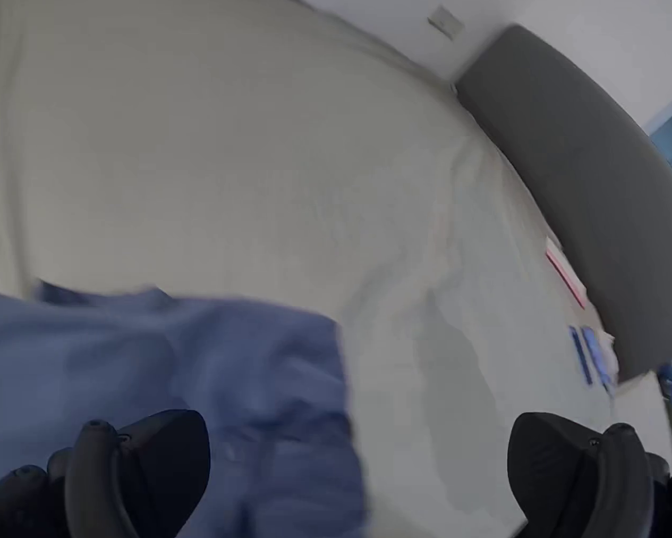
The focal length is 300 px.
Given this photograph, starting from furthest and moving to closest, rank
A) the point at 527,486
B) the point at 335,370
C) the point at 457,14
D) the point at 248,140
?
the point at 457,14
the point at 248,140
the point at 335,370
the point at 527,486

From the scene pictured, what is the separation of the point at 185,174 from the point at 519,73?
54.84 inches

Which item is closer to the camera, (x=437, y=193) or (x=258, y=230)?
(x=258, y=230)

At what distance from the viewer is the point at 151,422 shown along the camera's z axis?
68 mm

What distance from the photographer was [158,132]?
0.254 metres

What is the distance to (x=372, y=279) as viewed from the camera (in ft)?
0.983

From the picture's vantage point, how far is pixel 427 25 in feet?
3.356

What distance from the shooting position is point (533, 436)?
0.230 feet

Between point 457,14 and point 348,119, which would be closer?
point 348,119

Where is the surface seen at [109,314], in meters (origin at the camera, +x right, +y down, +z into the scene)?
(-0.144, 0.028, 0.157)

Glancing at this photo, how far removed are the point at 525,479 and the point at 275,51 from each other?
664 mm

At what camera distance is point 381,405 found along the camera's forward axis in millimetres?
232

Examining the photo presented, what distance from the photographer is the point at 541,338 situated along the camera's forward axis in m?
0.438

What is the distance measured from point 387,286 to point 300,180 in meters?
0.148

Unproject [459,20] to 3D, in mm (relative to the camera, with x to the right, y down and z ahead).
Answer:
(536, -1145, 994)

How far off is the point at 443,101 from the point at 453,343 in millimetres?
997

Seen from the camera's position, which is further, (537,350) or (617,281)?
(617,281)

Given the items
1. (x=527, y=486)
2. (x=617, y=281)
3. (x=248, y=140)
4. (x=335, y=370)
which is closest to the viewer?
(x=527, y=486)

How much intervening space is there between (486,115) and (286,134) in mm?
1172

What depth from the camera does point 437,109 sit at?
33.15 inches

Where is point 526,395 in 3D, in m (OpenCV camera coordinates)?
(0.260, 0.176, 0.337)

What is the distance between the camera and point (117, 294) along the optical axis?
17.0 cm

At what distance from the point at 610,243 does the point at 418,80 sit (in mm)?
883
